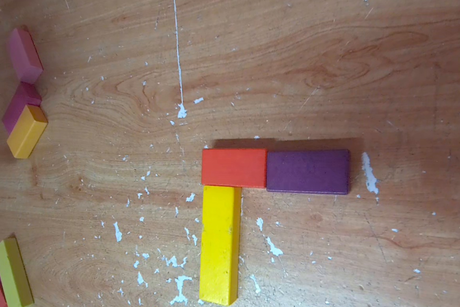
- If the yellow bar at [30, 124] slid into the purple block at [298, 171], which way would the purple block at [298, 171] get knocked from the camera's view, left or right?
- right
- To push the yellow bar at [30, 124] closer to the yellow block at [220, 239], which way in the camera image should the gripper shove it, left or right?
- right
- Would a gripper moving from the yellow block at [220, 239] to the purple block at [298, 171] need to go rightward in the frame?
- yes
